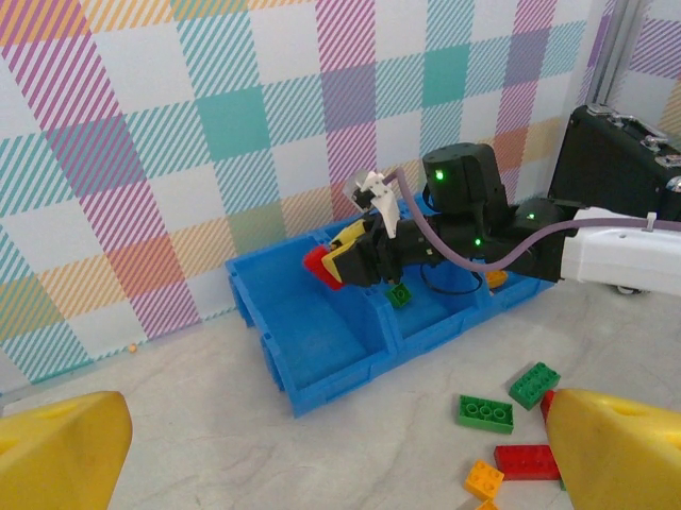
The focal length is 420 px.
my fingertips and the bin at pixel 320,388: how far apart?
Close to 438 mm.
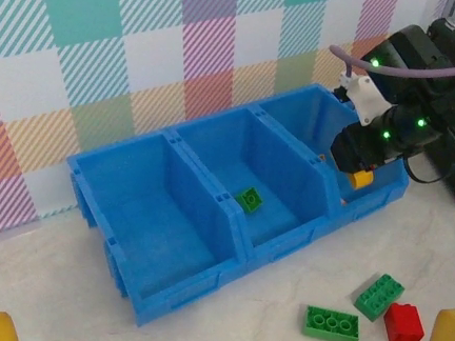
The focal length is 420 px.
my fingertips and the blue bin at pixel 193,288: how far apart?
Close to 422 mm.
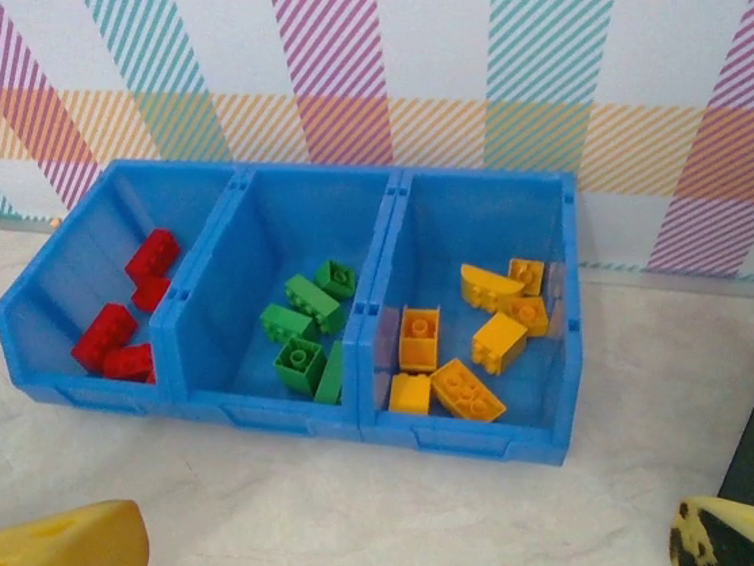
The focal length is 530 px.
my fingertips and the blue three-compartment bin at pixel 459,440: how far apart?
Close to 309 mm.
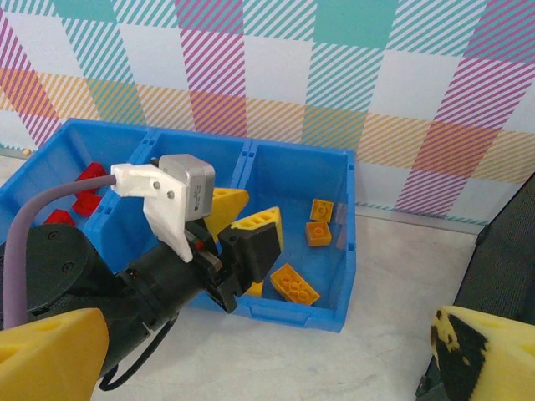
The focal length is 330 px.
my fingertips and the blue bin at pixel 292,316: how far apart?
Close to 309 mm.
